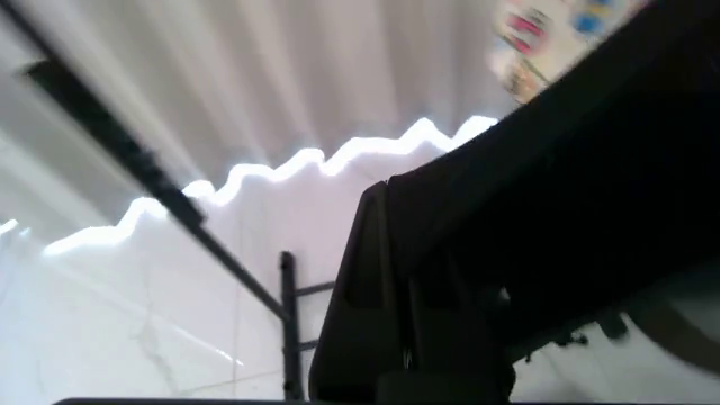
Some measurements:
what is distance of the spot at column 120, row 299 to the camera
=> 101 centimeters or so.
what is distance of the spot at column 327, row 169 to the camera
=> 118 centimeters or so.
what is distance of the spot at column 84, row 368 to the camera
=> 92 centimeters or so.
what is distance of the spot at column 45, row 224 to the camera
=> 122 centimeters or so.
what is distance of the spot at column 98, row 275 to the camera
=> 107 centimeters or so.
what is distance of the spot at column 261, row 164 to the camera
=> 123 centimeters or so.
